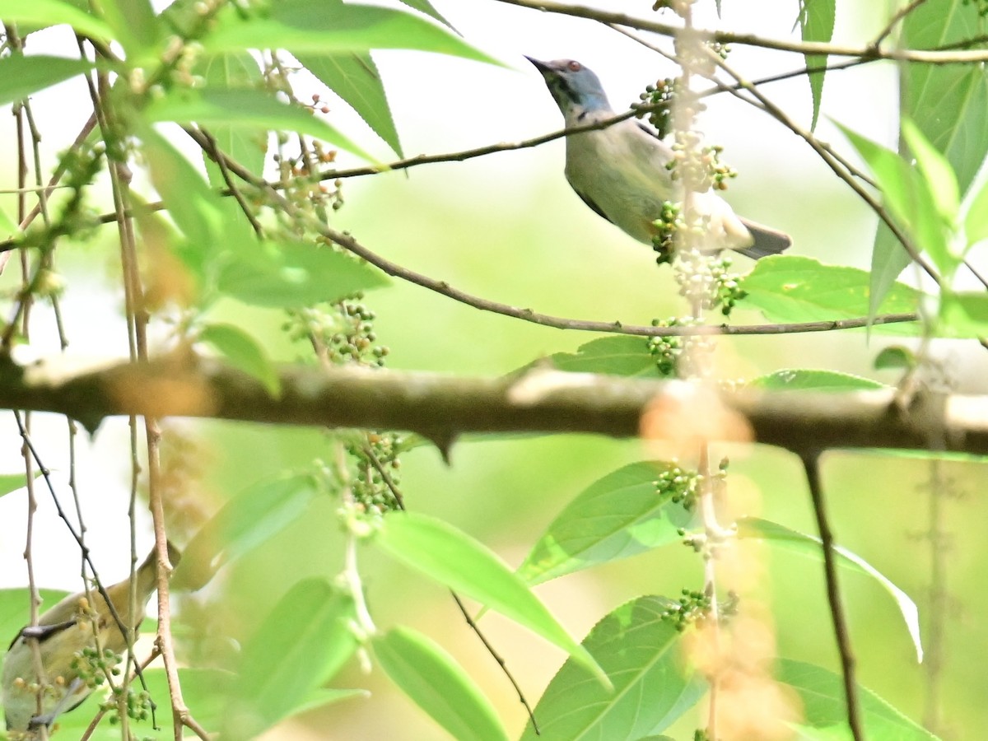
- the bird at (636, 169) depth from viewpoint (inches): 23.6
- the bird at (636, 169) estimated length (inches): 4.4
